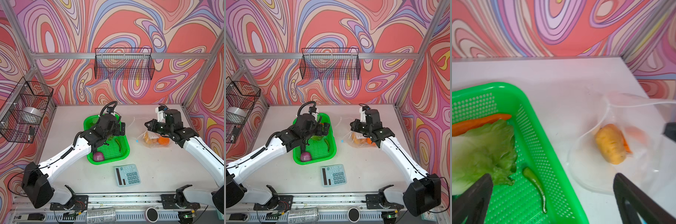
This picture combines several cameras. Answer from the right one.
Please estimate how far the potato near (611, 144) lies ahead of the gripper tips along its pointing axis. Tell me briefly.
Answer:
About 17.9 cm, forward only.
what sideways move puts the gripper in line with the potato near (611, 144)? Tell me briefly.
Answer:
Best guess: 14.8 cm to the right.
